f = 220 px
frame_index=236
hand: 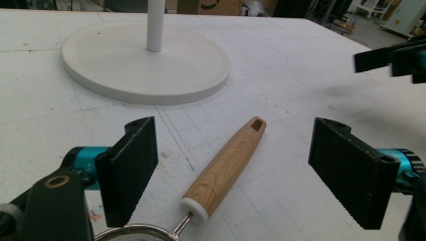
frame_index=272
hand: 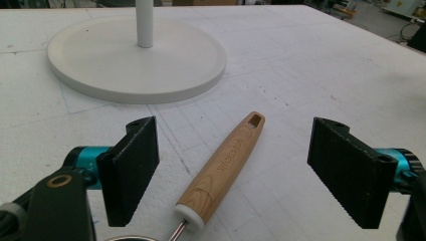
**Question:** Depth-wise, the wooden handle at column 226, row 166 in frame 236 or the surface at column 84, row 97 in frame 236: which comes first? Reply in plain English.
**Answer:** Of the wooden handle at column 226, row 166 in frame 236 and the surface at column 84, row 97 in frame 236, the camera is closer to the wooden handle at column 226, row 166 in frame 236.

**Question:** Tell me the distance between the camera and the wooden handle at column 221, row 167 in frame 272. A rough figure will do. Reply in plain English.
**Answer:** The wooden handle at column 221, row 167 in frame 272 is at a depth of 0.15 meters.

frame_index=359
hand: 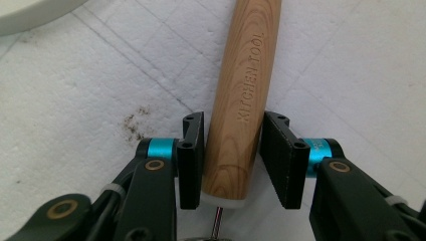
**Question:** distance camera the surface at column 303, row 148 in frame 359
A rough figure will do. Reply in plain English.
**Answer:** In camera coordinates, the surface at column 303, row 148 in frame 359 has a depth of 0.07 meters.

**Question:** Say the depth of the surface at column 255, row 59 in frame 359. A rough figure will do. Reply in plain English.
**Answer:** In camera coordinates, the surface at column 255, row 59 in frame 359 has a depth of 0.08 meters.

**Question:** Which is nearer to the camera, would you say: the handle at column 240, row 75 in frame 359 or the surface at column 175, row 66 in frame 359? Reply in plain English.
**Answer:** Checking the handle at column 240, row 75 in frame 359 against the surface at column 175, row 66 in frame 359, the one with less depth is the handle at column 240, row 75 in frame 359.

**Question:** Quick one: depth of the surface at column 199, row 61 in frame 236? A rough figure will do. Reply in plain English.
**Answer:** Along the camera's viewing axis, the surface at column 199, row 61 in frame 236 is 0.29 meters out.

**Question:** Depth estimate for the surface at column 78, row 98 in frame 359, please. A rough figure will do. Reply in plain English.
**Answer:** The distance from the camera to the surface at column 78, row 98 in frame 359 is 0.11 meters.

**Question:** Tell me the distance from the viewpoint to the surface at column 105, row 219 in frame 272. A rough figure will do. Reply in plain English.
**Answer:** From the lens, the surface at column 105, row 219 in frame 272 is about 0.12 meters away.

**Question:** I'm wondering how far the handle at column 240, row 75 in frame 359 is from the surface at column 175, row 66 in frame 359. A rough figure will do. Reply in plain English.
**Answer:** The straight-line distance between the surface at column 175, row 66 in frame 359 and the handle at column 240, row 75 in frame 359 is 0.04 meters.

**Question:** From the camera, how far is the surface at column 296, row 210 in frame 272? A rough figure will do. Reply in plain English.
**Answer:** The scene depth at the surface at column 296, row 210 in frame 272 is 0.16 meters.

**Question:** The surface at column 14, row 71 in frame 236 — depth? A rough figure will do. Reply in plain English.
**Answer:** The surface at column 14, row 71 in frame 236 is at a depth of 0.22 meters.

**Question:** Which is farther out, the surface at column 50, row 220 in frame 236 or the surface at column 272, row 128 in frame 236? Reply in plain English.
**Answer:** Between the surface at column 50, row 220 in frame 236 and the surface at column 272, row 128 in frame 236, the more distant from the lens is the surface at column 272, row 128 in frame 236.

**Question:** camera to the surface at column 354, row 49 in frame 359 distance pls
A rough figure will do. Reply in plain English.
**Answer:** Relative to the camera, the surface at column 354, row 49 in frame 359 sits at a depth of 0.11 meters.

